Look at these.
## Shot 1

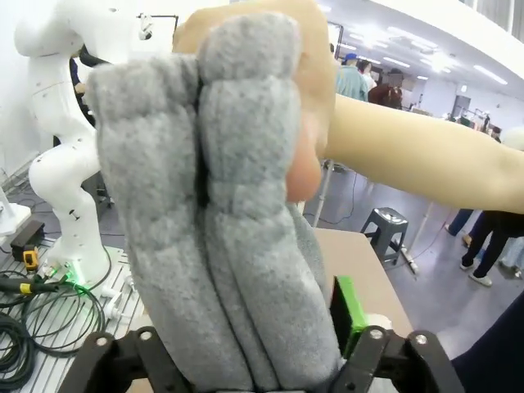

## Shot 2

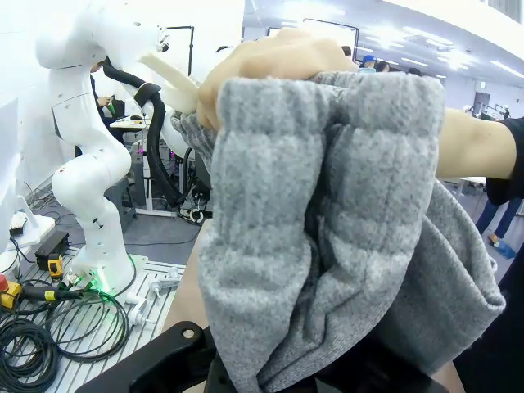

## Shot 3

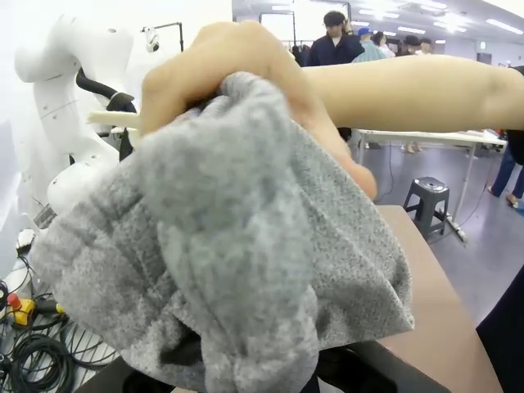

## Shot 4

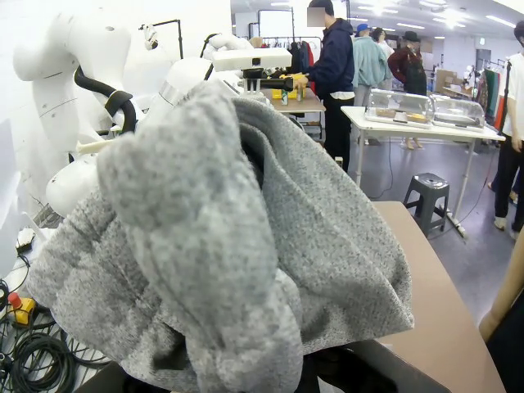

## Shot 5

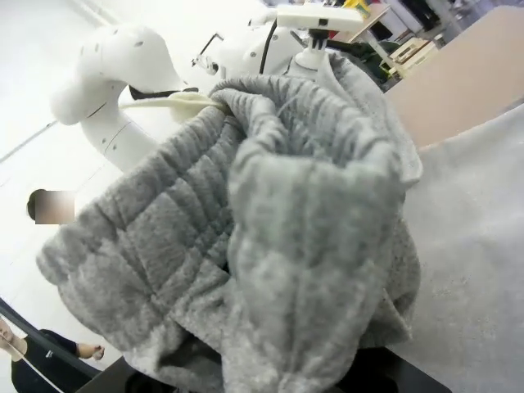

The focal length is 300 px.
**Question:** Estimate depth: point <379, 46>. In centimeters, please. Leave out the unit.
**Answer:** 170

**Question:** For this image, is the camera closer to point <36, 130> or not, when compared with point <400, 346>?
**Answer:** no

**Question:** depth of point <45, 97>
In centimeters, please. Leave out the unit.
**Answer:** 270

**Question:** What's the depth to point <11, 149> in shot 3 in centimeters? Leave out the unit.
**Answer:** 80

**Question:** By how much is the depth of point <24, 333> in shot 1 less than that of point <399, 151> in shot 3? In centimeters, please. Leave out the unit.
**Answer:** 331

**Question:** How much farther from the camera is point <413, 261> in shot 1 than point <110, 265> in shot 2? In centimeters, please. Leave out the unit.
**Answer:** 161

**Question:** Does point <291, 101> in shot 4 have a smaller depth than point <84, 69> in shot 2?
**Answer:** no

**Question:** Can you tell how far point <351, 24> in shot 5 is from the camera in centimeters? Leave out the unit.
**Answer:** 23

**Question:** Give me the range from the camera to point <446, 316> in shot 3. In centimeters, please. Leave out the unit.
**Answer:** 48

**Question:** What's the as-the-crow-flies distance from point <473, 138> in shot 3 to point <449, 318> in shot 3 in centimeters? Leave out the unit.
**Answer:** 164

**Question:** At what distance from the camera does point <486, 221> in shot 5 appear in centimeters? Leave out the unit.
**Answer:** 22

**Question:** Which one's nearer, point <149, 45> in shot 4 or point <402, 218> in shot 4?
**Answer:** point <402, 218> in shot 4

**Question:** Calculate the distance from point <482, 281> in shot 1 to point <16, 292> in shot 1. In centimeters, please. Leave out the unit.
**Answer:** 322

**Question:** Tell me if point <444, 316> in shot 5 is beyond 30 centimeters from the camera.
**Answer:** no

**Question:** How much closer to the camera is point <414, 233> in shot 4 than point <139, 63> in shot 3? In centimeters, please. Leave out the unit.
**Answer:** 150

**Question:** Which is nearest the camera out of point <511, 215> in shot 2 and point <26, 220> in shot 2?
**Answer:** point <26, 220> in shot 2

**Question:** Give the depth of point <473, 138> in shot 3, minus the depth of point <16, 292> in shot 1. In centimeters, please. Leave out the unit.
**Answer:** 100

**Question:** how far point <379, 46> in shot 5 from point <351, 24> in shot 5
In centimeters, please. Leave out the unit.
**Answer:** 186

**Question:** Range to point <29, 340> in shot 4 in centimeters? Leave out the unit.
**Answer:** 54

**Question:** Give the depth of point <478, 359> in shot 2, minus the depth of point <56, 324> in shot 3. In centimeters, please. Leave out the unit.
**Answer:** -21

